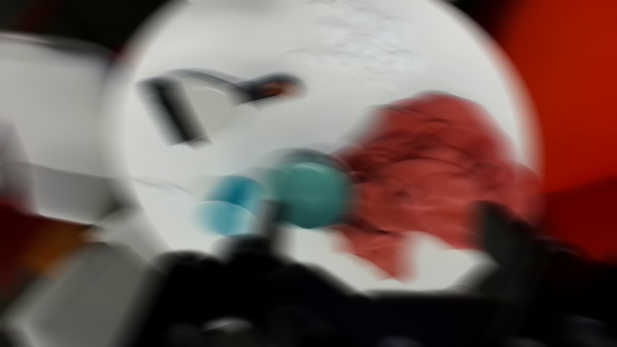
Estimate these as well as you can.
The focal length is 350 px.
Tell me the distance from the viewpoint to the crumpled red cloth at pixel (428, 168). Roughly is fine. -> 63 cm
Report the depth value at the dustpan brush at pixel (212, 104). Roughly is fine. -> 67 cm
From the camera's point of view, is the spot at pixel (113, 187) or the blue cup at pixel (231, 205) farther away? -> The spot at pixel (113, 187)
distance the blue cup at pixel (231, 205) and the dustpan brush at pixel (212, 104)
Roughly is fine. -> 20 cm
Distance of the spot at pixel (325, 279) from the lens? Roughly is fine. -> 9 cm
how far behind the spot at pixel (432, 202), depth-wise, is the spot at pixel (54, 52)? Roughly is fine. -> 25 cm
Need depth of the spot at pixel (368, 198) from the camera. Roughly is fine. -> 71 cm
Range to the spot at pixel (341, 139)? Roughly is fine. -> 71 cm
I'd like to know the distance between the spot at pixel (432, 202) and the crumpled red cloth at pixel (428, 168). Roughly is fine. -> 7 cm
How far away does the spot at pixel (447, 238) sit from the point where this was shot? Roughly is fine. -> 69 cm
